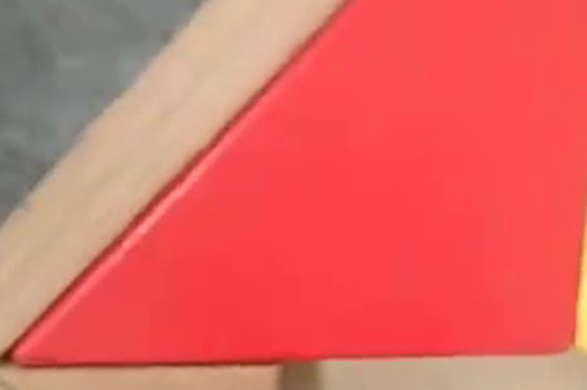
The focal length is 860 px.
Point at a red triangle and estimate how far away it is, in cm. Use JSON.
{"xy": [389, 206], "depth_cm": 12.0}
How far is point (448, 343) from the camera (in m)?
0.130
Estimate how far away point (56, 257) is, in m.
0.116
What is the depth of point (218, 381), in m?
0.126
